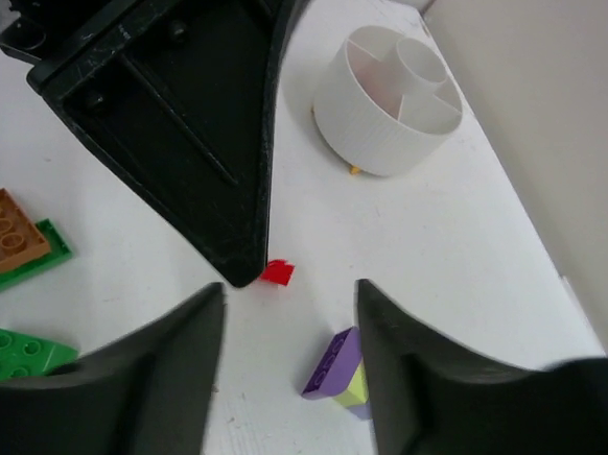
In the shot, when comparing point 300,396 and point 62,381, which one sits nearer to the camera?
point 62,381

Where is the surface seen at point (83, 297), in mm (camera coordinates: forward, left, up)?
(288, 155, -50)

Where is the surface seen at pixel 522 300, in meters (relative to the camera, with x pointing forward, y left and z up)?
(0.498, -0.267, -0.089)

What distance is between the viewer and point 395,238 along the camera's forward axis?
449 millimetres

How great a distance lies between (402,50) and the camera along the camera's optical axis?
1.387ft

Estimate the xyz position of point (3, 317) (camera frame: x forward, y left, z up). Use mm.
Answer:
(262, 193, -58)

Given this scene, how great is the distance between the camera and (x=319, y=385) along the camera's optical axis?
0.311m

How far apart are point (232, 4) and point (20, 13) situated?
0.054m

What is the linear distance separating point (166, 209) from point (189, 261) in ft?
0.704

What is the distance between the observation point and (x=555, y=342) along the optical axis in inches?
19.24

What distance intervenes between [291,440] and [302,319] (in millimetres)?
95

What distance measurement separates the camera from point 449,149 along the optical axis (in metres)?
0.575

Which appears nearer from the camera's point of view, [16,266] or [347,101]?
[16,266]

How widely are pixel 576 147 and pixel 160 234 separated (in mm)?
553

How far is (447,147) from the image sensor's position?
0.575 metres

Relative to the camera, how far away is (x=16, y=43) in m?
0.097

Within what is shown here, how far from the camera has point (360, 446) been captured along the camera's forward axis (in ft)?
1.070

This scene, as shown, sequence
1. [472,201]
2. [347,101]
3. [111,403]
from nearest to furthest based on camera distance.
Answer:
[111,403]
[347,101]
[472,201]

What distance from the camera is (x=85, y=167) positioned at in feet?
1.089

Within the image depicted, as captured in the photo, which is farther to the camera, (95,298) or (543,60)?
(543,60)

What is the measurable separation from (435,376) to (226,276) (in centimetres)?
9.1

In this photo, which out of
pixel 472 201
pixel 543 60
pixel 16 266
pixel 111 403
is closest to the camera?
pixel 111 403

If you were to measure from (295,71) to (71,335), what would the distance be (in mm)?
376
